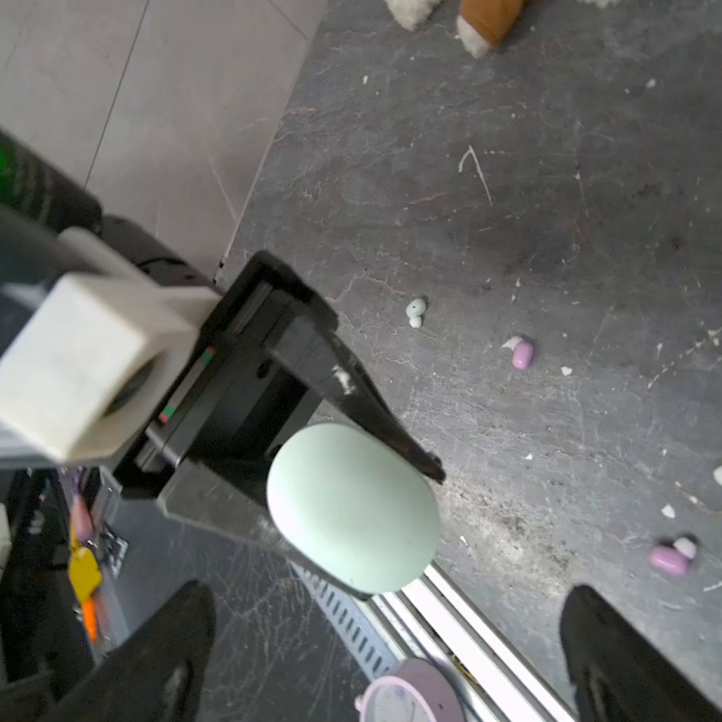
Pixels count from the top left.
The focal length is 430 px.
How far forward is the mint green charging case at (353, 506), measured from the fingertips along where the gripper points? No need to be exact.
approx. 4 cm
